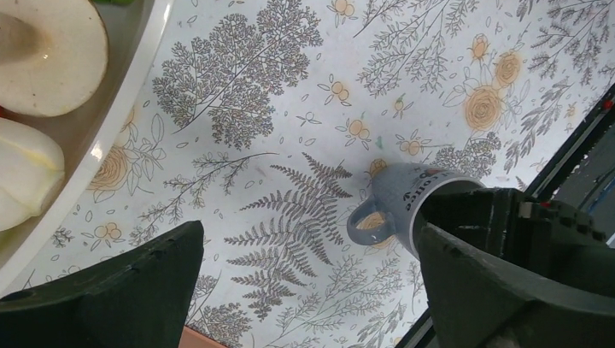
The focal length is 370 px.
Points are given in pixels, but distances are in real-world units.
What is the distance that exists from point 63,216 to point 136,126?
9.1cm

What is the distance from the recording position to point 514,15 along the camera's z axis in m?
0.324

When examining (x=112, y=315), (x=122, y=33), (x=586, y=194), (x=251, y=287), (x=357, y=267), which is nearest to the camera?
(x=112, y=315)

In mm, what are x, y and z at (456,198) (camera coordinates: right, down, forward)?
(99, 17, 241)

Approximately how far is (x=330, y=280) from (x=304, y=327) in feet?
0.178

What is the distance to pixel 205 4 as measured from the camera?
25.6cm

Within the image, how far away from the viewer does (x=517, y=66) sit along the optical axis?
338 millimetres

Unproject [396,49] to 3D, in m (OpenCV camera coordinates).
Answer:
(0.073, -0.102, 0.302)

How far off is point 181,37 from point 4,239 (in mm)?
165

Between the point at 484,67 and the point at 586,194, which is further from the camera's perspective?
the point at 586,194

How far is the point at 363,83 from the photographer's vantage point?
302 mm

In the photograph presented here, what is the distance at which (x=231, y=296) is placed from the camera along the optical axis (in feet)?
1.041

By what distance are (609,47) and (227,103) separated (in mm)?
380

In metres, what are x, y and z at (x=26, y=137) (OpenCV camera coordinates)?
(-0.147, -0.019, 0.193)

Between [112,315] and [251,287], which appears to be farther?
[251,287]

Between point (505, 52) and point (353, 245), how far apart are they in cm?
22.4

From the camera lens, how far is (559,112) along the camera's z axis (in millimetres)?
366

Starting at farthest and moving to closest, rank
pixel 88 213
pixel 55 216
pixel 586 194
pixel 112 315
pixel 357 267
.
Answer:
pixel 586 194, pixel 357 267, pixel 88 213, pixel 55 216, pixel 112 315

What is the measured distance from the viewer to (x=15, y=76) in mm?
201

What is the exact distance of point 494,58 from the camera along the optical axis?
33.0cm

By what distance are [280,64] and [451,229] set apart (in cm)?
17.1

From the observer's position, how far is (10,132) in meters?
0.192

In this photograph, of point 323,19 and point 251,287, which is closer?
point 323,19
